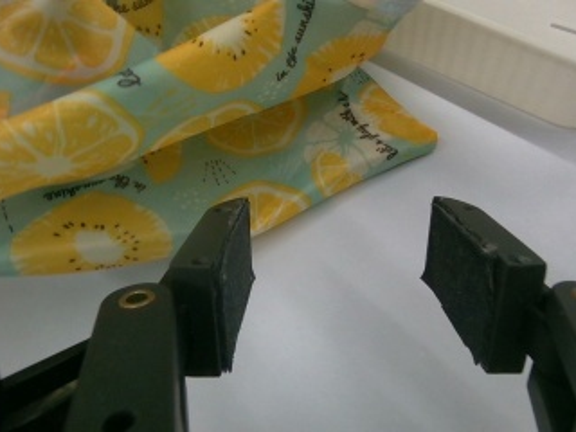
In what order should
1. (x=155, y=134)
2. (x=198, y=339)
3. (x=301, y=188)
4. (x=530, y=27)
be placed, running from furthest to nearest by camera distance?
1. (x=530, y=27)
2. (x=301, y=188)
3. (x=155, y=134)
4. (x=198, y=339)

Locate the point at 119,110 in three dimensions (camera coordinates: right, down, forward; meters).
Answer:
(-0.057, -0.036, 0.138)

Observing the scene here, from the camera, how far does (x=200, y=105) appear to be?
14.7cm

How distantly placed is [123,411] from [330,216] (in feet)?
0.438

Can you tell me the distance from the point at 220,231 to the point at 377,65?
0.173 meters

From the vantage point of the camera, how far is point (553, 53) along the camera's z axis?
14.9 cm

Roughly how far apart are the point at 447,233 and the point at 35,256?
0.491ft

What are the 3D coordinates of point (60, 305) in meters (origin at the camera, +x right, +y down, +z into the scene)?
(-0.099, 0.039, 0.177)

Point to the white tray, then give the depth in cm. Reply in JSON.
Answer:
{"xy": [557, 67], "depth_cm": 15.2}

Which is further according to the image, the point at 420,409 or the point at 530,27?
the point at 530,27

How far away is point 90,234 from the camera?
6.24 inches

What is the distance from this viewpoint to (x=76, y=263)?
158 mm

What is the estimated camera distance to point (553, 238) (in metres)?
0.148

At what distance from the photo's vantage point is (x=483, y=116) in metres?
0.187

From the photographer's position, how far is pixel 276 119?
18.8cm

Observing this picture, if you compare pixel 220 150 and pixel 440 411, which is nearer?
pixel 440 411

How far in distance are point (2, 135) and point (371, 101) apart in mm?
147

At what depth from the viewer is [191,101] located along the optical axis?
0.476 feet
